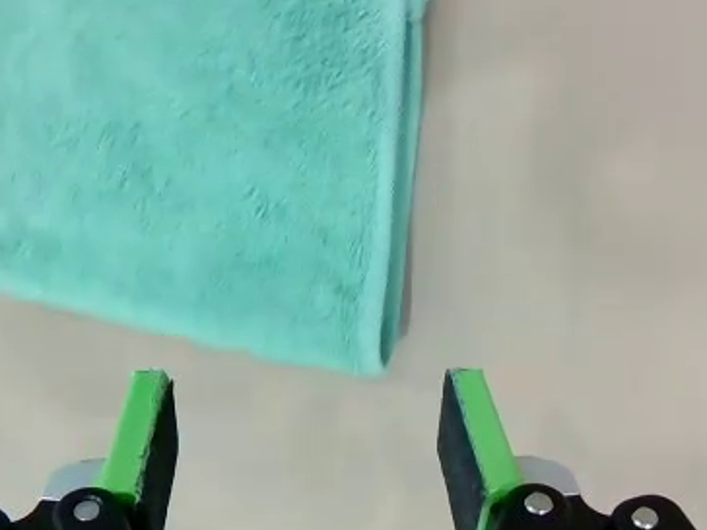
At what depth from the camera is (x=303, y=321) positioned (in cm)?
26.9

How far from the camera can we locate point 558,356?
24.4 centimetres

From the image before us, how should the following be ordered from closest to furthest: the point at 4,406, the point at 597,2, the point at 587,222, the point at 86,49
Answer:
the point at 597,2
the point at 587,222
the point at 86,49
the point at 4,406

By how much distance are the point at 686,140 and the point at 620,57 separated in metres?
0.034

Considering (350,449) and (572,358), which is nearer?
(572,358)

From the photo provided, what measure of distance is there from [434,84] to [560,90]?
0.041 metres

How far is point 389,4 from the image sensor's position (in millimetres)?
213

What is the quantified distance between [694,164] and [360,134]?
11.1 centimetres

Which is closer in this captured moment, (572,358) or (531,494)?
(531,494)

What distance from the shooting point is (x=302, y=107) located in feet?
0.776

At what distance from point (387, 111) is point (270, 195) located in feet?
0.180

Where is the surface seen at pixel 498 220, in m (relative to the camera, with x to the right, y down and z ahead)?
(0.049, -0.015, 0.233)

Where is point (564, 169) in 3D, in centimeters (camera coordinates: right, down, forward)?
(6.8, -3.0, 22.0)

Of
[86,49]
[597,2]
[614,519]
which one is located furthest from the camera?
[86,49]

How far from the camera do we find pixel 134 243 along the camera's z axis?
28.2 centimetres

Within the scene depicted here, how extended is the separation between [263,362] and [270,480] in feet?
0.208

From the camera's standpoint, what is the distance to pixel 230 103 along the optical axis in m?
0.245

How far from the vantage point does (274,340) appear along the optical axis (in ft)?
0.908

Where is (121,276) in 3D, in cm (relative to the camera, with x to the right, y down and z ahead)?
(-9.9, 0.6, 29.1)

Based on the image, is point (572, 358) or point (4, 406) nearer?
point (572, 358)

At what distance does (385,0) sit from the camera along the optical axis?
214mm

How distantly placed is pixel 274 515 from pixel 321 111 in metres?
0.192

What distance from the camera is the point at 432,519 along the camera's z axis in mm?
291
